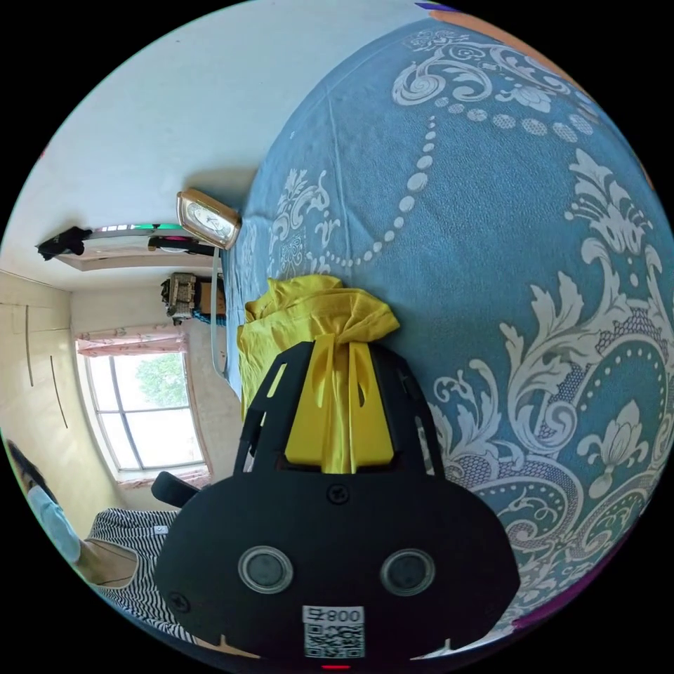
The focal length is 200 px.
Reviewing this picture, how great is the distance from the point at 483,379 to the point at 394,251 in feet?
0.584

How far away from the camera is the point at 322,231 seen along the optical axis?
0.358 metres

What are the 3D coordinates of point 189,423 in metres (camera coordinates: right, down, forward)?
(-3.818, 1.987, 3.939)

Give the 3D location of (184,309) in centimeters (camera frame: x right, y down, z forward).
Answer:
(-268.3, -59.6, 277.9)

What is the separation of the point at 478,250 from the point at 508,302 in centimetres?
5.5

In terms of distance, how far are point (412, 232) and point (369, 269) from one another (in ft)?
0.266

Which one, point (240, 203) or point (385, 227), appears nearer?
point (385, 227)

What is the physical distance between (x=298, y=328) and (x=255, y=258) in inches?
23.41

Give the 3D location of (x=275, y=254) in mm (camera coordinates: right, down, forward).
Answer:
(-204, -284, 570)

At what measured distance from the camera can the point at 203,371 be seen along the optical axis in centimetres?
395.5

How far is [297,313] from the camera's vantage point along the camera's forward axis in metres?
0.361

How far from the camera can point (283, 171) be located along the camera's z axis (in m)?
0.506

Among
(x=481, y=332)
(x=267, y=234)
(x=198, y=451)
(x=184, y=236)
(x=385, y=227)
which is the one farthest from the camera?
(x=198, y=451)

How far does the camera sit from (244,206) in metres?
1.014

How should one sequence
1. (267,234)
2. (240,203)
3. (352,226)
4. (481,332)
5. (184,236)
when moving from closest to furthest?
1. (481,332)
2. (352,226)
3. (267,234)
4. (240,203)
5. (184,236)

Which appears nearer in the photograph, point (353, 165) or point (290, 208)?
point (353, 165)

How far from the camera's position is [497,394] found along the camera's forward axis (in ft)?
0.464

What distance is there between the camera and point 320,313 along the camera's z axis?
0.302m

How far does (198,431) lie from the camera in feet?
12.720

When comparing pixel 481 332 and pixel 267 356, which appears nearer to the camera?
pixel 481 332

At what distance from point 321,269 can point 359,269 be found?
0.369 ft

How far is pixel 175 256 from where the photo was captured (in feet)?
7.257

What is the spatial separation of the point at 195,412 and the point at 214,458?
135.9cm
